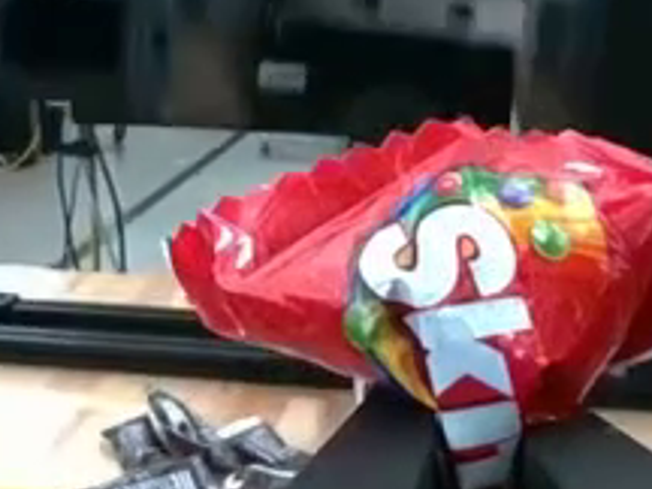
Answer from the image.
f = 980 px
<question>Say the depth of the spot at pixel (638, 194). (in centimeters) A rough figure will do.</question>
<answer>10 cm.</answer>
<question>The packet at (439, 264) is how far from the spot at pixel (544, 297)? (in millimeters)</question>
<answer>10 mm.</answer>
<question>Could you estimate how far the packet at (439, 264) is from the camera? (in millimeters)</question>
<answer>93 mm.</answer>
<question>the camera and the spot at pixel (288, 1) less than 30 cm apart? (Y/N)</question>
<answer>Y.</answer>
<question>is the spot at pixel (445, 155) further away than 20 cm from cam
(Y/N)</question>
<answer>N.</answer>
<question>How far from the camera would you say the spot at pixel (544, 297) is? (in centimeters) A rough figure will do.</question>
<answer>9 cm.</answer>
